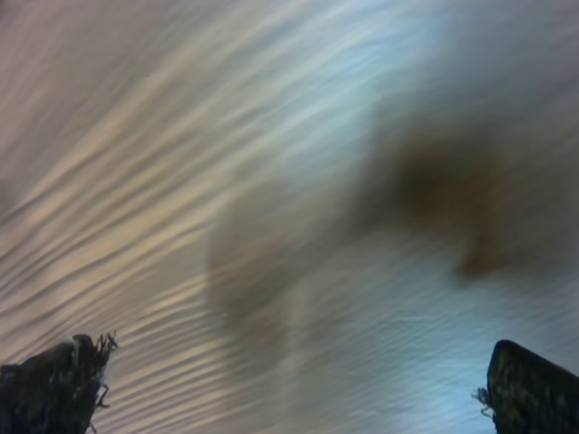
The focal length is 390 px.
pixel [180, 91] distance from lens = 13 cm
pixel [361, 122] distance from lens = 12 cm
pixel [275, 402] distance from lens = 15 cm
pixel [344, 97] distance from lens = 12 cm
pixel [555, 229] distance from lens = 11 cm
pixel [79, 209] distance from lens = 16 cm
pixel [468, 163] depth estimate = 11 cm
